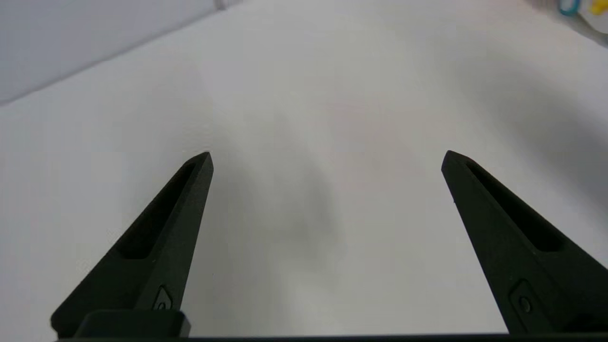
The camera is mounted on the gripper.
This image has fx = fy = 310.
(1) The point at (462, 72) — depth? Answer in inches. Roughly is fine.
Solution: 13 inches
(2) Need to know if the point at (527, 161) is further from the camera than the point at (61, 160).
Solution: no
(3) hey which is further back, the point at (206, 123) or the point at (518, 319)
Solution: the point at (206, 123)
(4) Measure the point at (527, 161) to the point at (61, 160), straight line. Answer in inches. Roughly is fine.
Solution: 19 inches
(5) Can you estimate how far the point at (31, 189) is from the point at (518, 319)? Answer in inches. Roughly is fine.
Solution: 17 inches
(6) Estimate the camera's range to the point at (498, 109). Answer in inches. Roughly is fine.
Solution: 12 inches
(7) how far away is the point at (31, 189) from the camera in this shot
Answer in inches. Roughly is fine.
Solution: 13 inches
